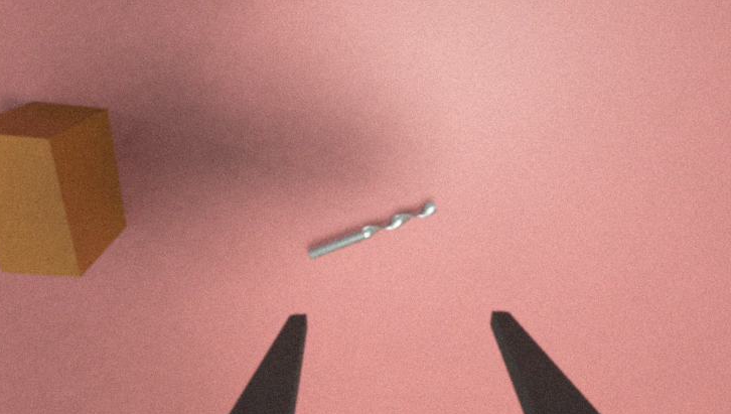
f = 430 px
camera-nearest of the block seen at (45, 185) and point (698, 49) = The block seen at (45, 185)
camera-nearest of point (442, 264) and point (484, 99) = Point (484, 99)
camera-nearest of point (452, 302) and point (196, 118) = Point (196, 118)
sensor-to-point (686, 96) distance = 0.185 meters
point (730, 78) depth estimate = 0.182 meters
real distance point (686, 96) to the block seen at (45, 185) = 0.257 meters
est. distance point (452, 302) to point (484, 99) = 0.111 meters
